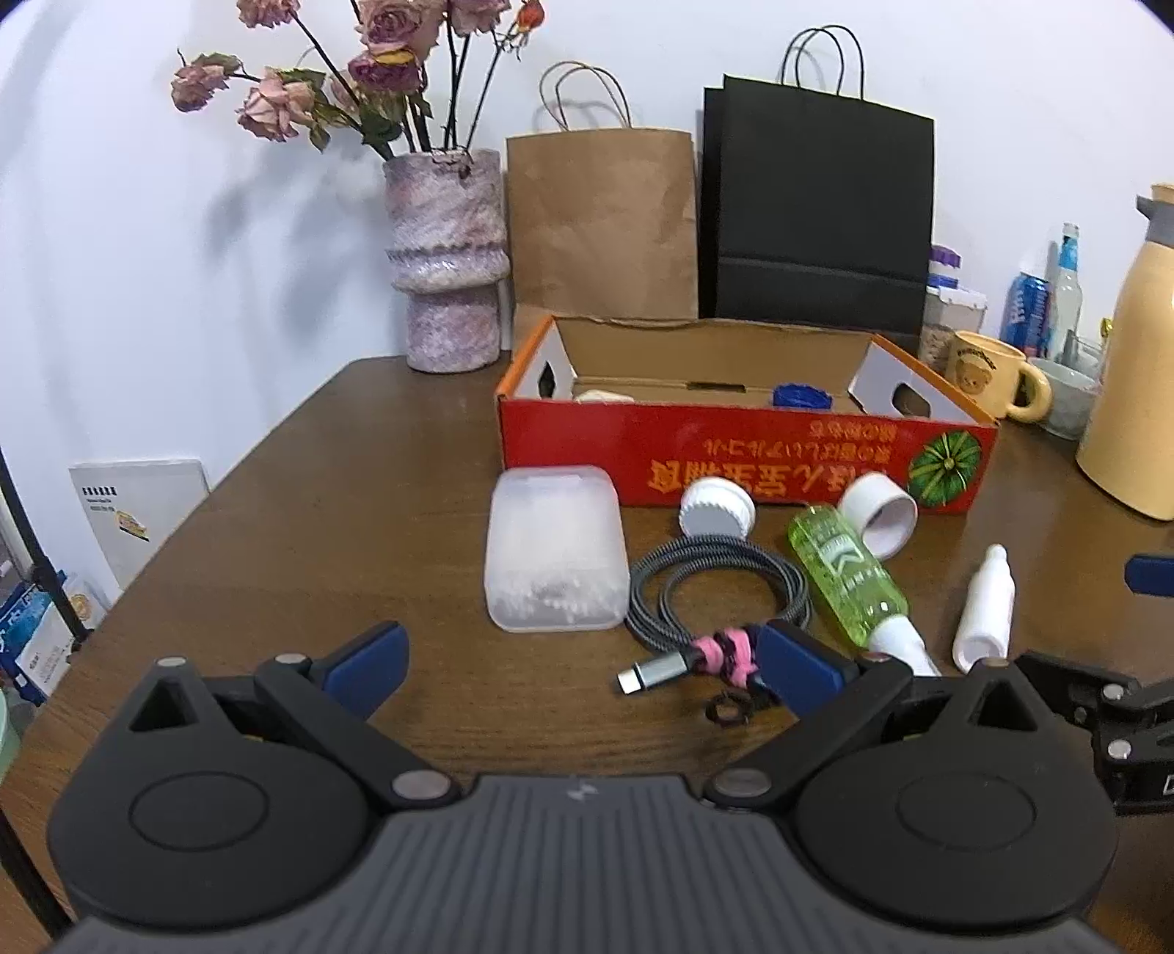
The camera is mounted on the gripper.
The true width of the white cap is 0.041 metres.
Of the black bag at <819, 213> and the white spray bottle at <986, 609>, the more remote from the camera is the black bag.
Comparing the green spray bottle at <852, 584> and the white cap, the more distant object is the white cap.
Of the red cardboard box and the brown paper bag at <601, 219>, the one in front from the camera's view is the red cardboard box.
